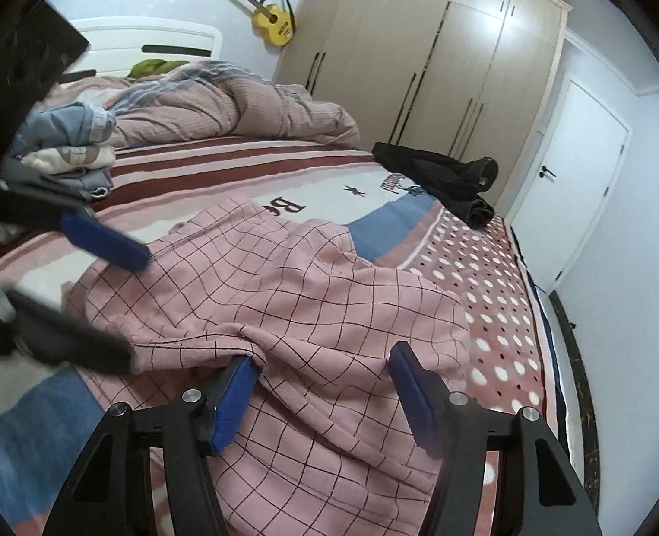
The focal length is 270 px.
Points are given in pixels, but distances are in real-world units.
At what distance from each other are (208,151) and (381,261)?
544 mm

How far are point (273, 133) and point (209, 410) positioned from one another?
3.107ft

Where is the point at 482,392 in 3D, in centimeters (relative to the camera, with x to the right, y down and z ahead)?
(14.1, 11.2, 19.5)

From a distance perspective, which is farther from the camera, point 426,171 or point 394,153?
point 394,153

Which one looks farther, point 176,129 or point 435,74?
point 435,74

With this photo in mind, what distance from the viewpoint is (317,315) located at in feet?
0.473

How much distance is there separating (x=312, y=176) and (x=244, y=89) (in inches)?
18.75

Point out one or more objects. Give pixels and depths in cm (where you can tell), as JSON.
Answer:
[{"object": "pink duvet", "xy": [226, 107], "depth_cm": 71.0}, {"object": "dark garment", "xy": [446, 177], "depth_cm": 74.8}, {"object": "door", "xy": [580, 190]}]

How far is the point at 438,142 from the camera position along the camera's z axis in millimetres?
1601

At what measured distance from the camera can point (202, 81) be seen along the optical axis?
66.8 centimetres

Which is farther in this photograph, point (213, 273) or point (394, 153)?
point (394, 153)

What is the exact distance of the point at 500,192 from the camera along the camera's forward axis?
1528 mm

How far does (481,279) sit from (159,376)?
455mm

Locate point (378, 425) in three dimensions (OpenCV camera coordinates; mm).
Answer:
(24, 76, 111)

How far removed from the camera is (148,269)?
132 mm

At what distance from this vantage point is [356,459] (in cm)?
10.0

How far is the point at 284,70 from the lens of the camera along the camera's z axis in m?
1.867

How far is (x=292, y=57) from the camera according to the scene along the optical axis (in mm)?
1774
